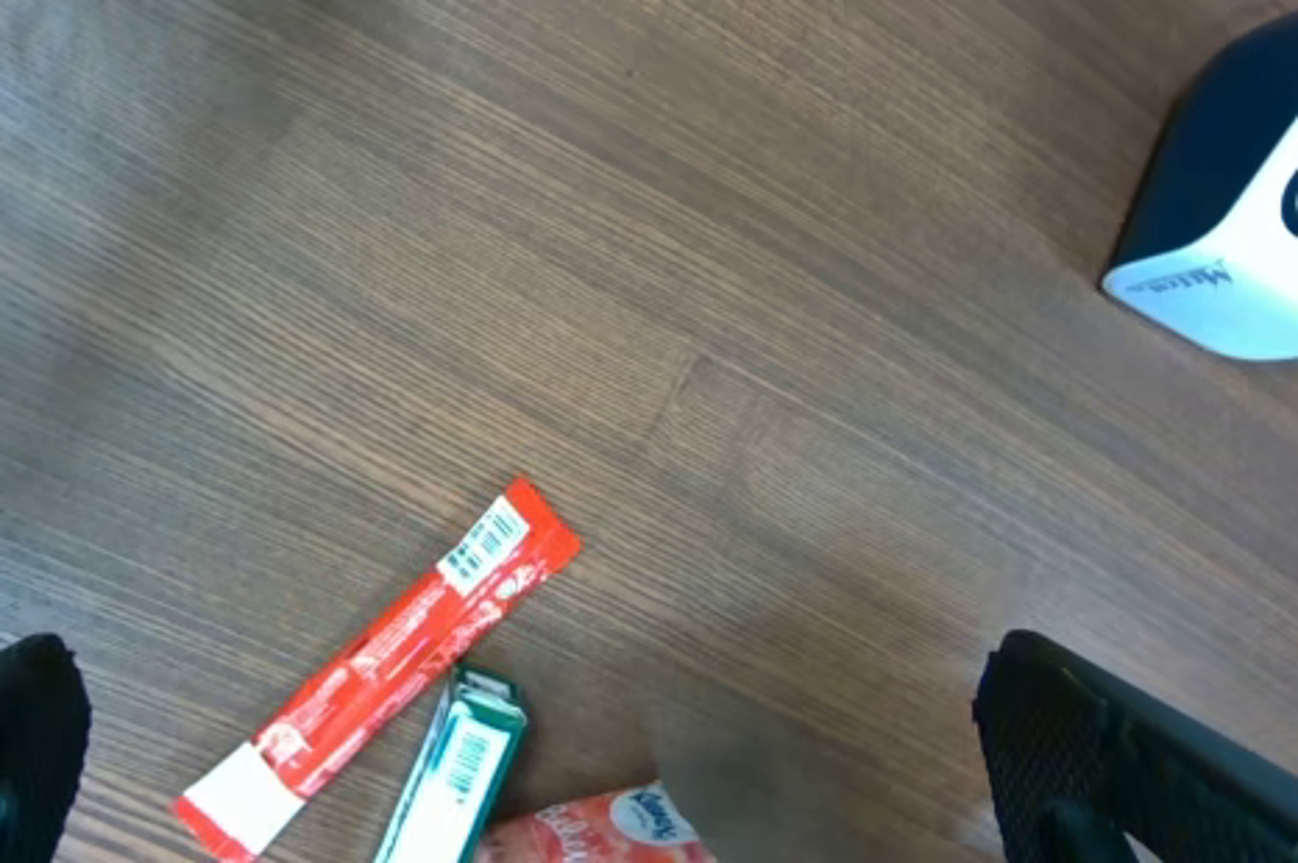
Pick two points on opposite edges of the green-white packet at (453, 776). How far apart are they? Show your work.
Real size: about 2.8 cm
Endpoints: (416, 761), (498, 796)
Apparent size = sqrt((498 - 416)^2 + (796 - 761)^2) = 89 px
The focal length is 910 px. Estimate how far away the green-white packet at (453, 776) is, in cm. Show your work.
Depth = focal length * real size / apparent size = 910 * 2.8 / 89 = 28.6 cm
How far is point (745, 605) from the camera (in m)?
0.339
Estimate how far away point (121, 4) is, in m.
0.290
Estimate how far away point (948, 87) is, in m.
0.354
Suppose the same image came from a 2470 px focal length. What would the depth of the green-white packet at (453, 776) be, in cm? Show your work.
Depth = focal length * real size / apparent size = 2470 * 2.8 / 89 = 77.7 cm
